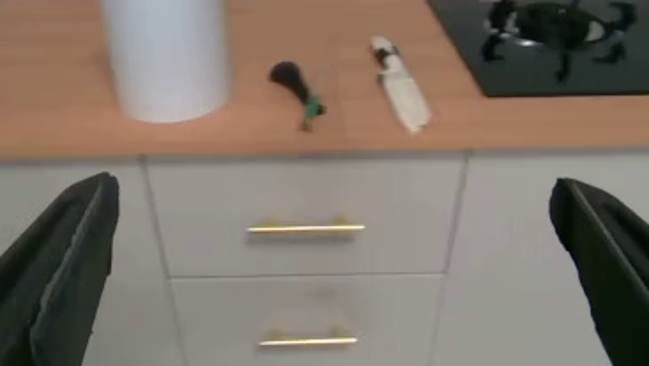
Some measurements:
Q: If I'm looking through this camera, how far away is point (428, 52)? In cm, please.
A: Around 82.3 cm.
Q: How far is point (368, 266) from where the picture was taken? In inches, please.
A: Around 29.7 in.
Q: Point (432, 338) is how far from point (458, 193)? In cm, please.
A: Around 26.6 cm.
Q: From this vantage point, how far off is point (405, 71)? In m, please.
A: Around 0.739 m.
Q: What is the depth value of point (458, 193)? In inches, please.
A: Around 27.1 in.
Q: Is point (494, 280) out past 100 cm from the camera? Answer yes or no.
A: No.
